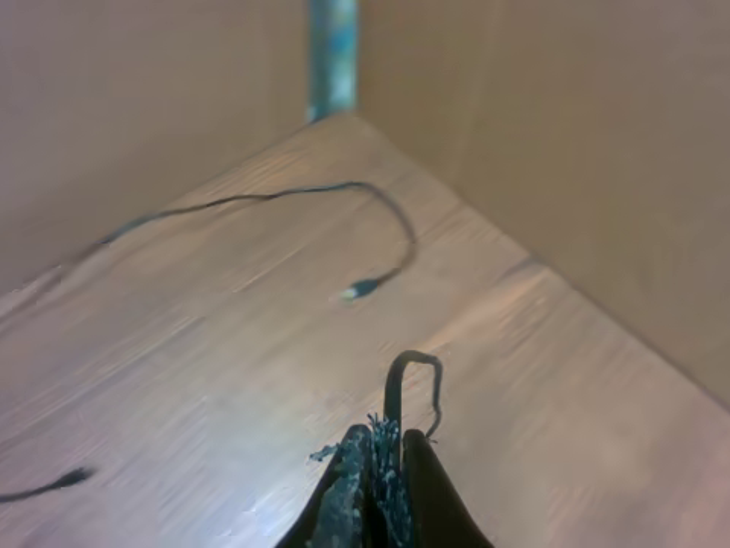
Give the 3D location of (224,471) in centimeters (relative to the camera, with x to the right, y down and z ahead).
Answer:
(-13.9, 19.6, 49.9)

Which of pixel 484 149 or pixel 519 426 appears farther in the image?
pixel 484 149

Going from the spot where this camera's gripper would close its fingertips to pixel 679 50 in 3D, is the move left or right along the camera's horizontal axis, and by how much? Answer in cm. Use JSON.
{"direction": "right", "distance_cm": 25.6}

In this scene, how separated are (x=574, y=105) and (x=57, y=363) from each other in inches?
24.12

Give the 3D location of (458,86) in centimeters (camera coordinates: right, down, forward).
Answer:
(11.5, -23.0, 59.6)

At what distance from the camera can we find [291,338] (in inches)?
22.71

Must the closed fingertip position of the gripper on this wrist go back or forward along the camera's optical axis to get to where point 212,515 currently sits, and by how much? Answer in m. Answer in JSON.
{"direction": "forward", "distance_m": 0.384}

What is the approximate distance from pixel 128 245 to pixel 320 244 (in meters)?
0.24

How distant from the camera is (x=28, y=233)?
564 mm

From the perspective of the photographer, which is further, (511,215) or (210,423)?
(511,215)

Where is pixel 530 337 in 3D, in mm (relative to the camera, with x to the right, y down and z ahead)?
(201, 76, 587)

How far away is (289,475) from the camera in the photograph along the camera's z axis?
49.9 cm

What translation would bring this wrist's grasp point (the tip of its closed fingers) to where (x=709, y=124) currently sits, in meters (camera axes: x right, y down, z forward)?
(0.291, -0.164, 0.308)

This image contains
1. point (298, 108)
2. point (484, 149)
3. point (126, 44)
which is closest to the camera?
point (126, 44)

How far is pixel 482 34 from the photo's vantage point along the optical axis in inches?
20.91

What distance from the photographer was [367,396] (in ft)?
1.78

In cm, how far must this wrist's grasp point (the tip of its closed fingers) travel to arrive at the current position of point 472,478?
45.5

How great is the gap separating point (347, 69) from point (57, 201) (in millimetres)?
423

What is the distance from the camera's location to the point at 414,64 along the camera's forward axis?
0.63 meters

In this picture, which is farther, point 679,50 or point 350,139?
point 350,139

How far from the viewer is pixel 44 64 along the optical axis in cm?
46.4

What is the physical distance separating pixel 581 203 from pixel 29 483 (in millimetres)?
637

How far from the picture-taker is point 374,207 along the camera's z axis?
0.68m

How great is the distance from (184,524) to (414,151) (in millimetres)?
547

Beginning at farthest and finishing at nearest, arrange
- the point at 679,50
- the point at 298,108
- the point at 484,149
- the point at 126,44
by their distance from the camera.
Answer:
the point at 298,108, the point at 484,149, the point at 126,44, the point at 679,50

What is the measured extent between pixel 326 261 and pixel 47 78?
337mm

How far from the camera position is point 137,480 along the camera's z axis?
19.38 inches
